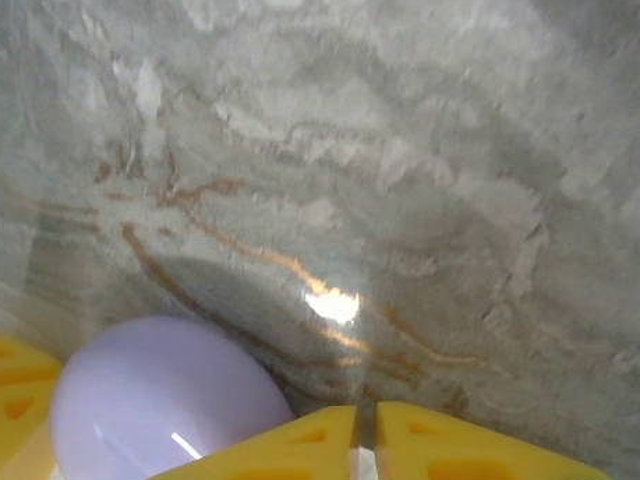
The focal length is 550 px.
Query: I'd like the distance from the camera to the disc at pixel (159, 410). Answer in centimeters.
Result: Around 8.9 cm
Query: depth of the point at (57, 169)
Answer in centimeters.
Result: Around 10.9 cm
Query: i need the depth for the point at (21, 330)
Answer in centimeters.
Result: Around 13.2 cm
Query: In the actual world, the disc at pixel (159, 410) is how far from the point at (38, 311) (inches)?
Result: Around 2.1 in
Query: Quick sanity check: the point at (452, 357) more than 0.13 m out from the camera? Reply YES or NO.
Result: NO
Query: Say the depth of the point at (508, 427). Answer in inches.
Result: Around 3.3 in
